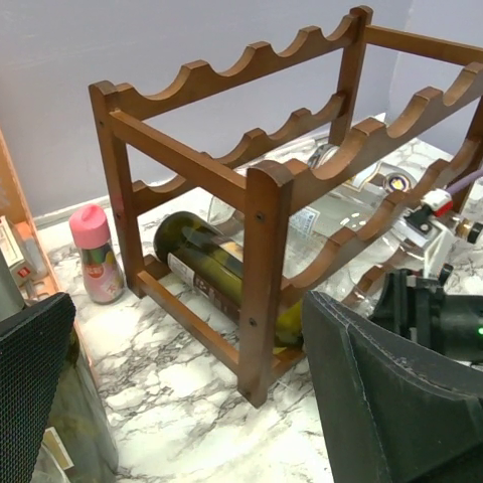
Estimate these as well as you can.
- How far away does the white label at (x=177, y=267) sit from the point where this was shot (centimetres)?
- 50 cm
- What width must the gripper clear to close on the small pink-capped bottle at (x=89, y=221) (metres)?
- 0.04 m
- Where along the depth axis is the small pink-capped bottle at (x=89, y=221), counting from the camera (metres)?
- 0.48 m
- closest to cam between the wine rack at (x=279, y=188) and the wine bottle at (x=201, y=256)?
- the wine rack
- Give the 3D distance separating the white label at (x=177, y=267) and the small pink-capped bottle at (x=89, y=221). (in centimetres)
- 11 cm
